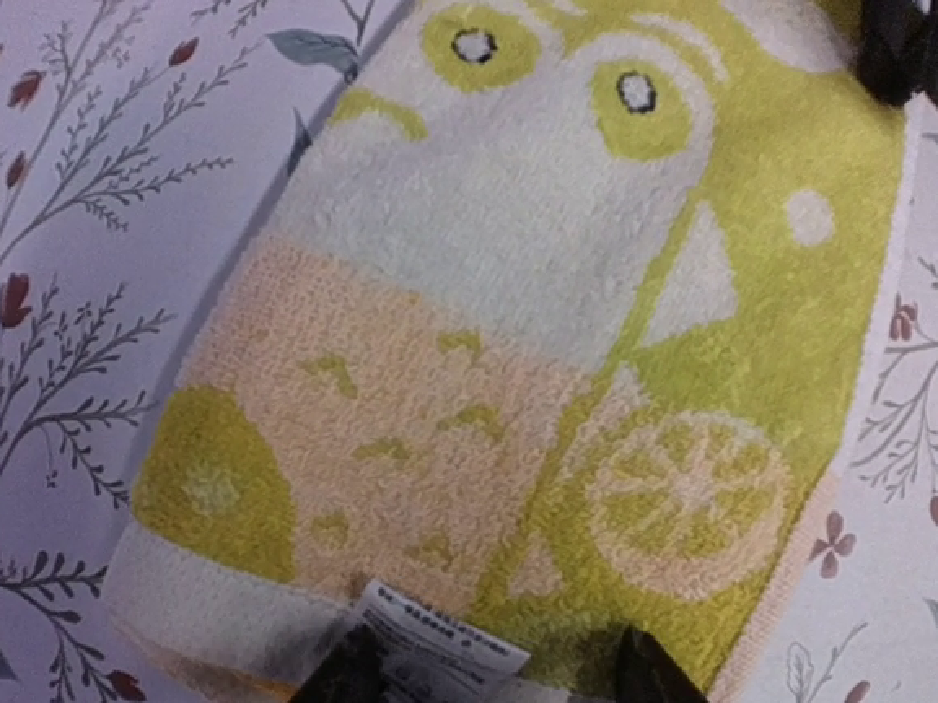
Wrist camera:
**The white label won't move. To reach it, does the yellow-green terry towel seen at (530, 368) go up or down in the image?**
Down.

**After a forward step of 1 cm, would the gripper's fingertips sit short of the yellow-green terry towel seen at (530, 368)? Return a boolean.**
True

